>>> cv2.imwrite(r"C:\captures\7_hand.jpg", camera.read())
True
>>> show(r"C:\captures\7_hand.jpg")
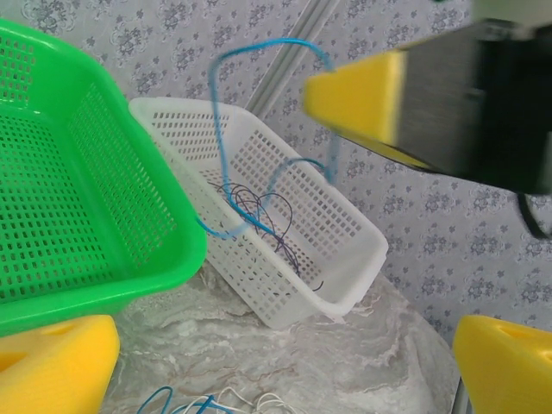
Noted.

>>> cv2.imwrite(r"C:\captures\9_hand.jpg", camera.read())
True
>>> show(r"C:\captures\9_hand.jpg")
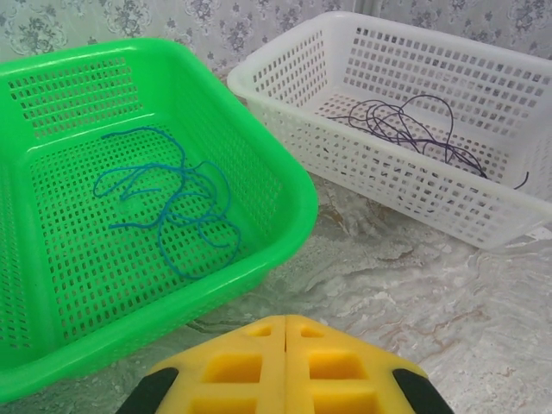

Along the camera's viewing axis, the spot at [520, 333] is 29 cm out.
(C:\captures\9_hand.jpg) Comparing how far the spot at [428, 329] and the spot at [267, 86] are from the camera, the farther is the spot at [267, 86].
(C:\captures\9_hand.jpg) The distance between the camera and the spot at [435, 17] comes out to 63 cm.
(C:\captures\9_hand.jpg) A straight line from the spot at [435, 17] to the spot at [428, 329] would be 60 cm long.
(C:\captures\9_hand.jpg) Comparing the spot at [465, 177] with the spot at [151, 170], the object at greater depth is the spot at [151, 170].
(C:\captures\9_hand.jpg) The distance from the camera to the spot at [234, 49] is 60 cm.
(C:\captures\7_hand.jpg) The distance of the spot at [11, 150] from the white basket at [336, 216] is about 44 cm.
